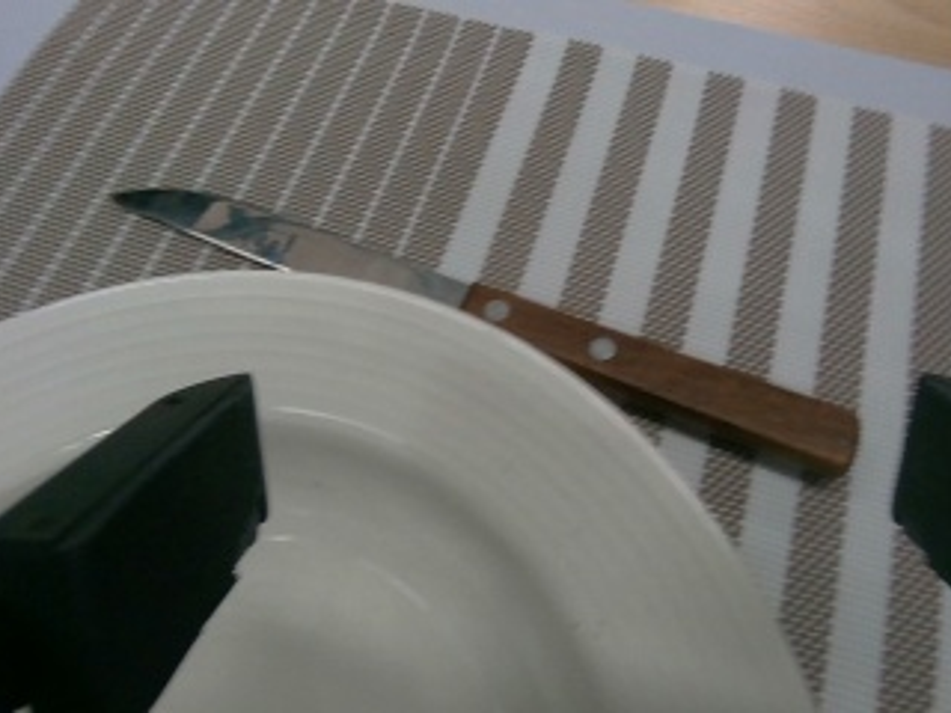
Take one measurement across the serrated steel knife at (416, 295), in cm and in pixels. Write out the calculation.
True span ≈ 20.4 cm
Endpoints: (121, 193), (854, 448)
Apparent span = √((854 − 121)² + (448 − 193)²) = 776 px
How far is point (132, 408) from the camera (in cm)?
12.9
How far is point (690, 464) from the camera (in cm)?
15.4
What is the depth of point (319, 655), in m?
0.131
